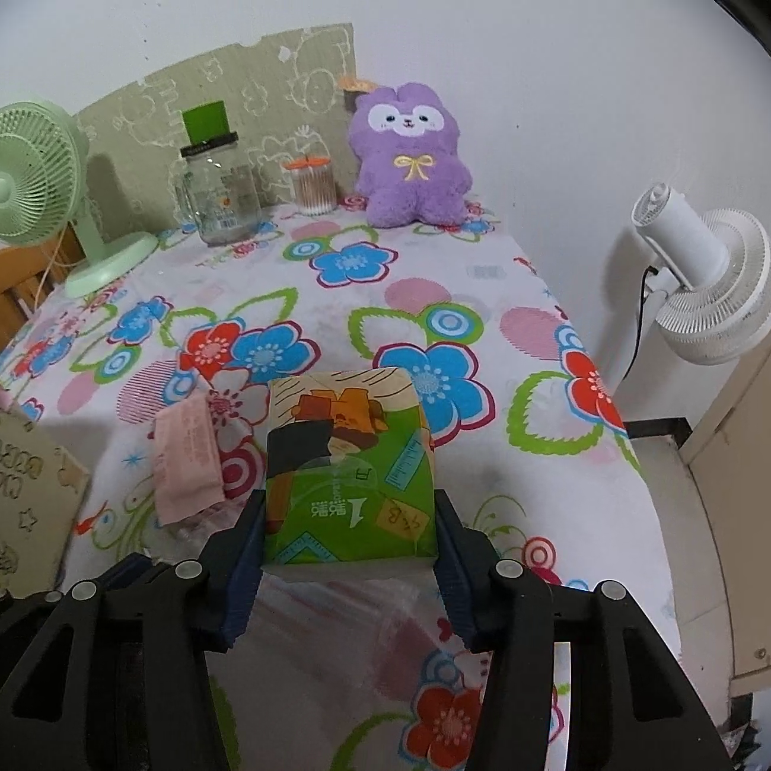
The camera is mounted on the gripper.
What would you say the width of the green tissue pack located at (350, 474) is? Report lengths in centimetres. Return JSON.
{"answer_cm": 5.2}

